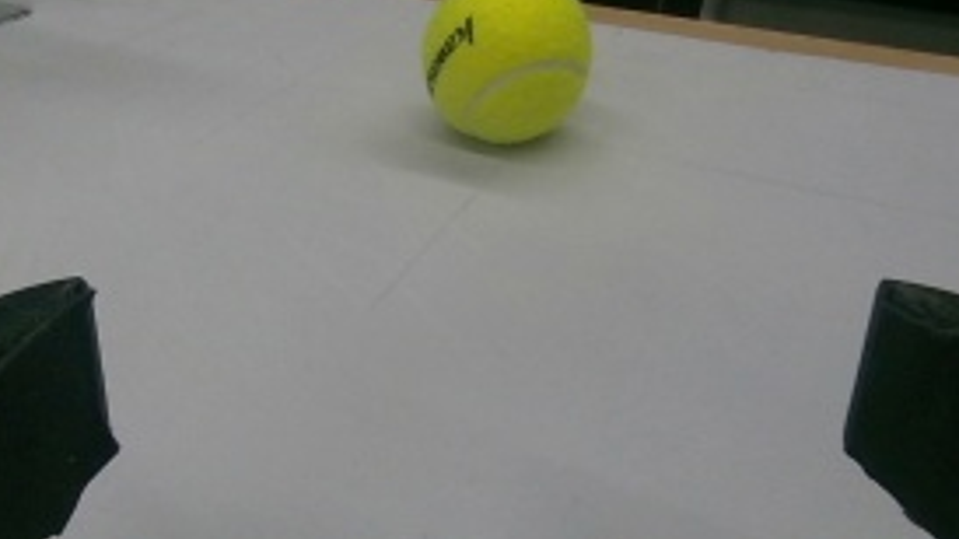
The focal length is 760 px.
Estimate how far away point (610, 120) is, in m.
0.327
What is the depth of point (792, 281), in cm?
23.5
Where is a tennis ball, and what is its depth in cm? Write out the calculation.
Location: (509, 43)
Edge pixels: (425, 56), (589, 56)
Size in the image = 589 − 425 = 164 px
Actual size ≈ 6.0 cm
Distance = focal length × actual size ÷ size in the image = 760 × 6.0 ÷ 164 = 27.8 cm
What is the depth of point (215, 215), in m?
0.266
